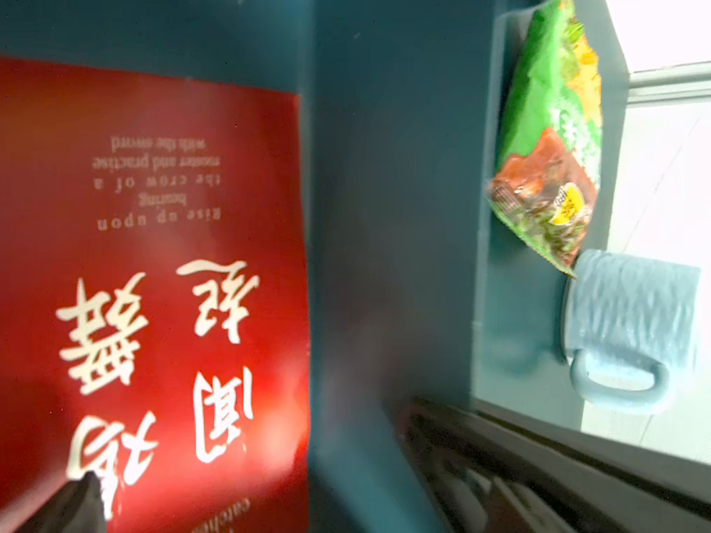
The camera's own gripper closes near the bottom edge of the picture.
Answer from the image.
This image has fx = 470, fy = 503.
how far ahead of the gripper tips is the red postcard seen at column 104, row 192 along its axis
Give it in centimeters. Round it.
Something like 3 cm.

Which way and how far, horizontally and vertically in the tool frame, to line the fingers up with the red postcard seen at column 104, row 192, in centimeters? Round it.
You'd move 4 cm left and 5 cm up.

